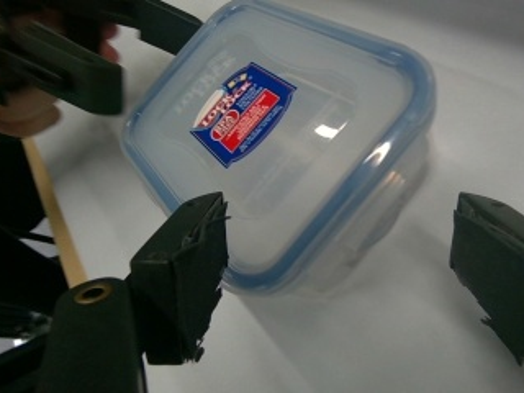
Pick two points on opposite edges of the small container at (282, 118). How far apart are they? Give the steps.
Actual size ≈ 12.2 cm
Edge pixels: (179, 55), (390, 226)
Apparent size = √((390 − 179)² + (226 − 55)²) = 272 px
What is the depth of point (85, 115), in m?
0.292
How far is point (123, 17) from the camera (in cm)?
19.1
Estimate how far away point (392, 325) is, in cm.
12.9
